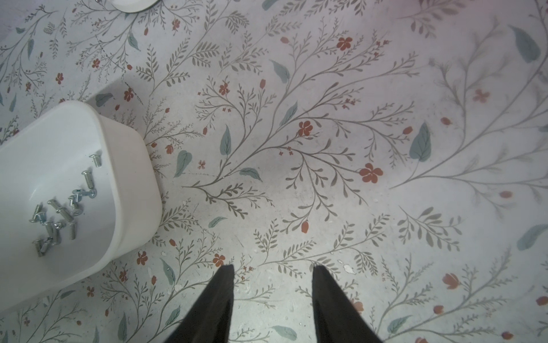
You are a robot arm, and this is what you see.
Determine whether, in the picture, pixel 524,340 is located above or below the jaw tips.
Below.
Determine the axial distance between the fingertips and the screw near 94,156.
0.170 m.
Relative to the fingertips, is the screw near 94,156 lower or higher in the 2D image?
Higher.
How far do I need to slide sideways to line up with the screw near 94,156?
Left by 0.239 m.
